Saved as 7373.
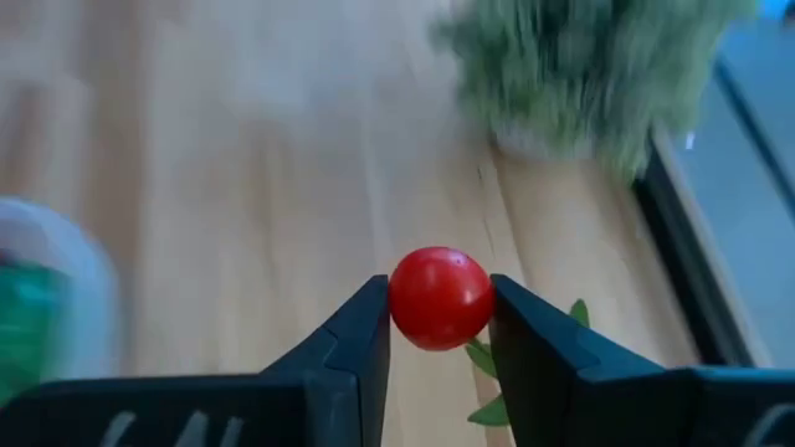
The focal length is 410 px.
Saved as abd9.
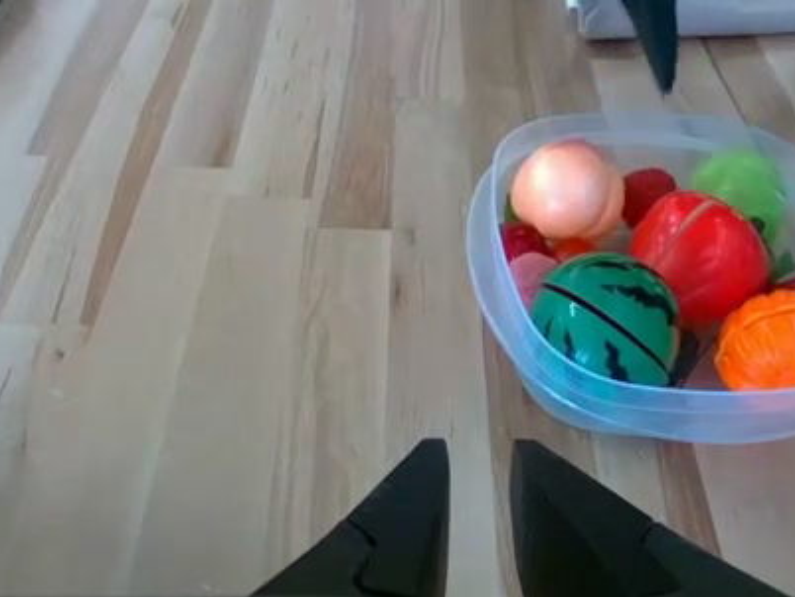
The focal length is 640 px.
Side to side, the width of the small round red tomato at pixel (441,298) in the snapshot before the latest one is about 1.0 inches.
